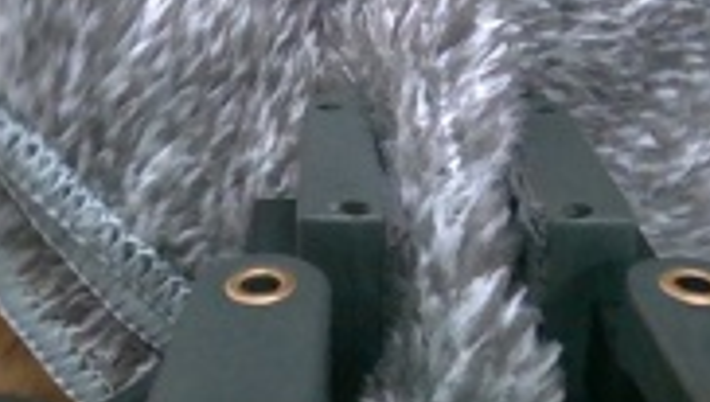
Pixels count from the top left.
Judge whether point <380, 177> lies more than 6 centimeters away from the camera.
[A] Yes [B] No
A
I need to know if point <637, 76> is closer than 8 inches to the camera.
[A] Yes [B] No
A
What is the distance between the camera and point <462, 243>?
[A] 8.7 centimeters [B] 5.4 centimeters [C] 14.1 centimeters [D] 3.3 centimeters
A
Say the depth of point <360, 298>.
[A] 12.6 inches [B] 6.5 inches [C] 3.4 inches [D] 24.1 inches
C
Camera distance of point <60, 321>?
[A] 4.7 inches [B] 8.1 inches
A
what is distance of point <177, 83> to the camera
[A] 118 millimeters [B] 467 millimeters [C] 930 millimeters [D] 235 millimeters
A
